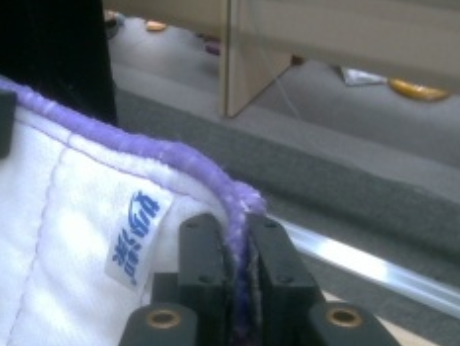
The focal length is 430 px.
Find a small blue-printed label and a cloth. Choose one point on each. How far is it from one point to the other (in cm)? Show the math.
Small blue-printed label: pixel (127, 263), depth ≈ 12.1 cm
Cloth: pixel (81, 204), depth ≈ 12.9 cm
Gap in the image plane ≈ 2.2 cm
Depth gap = 12.9 - 12.1 = 0.8 cm
Total distance = √(gap in the image plane² + depth gap²) = √(2.2² + 0.8²) = 2.3 cm
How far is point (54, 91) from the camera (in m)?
1.486
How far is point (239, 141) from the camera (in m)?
1.671
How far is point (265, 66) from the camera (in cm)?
183.2
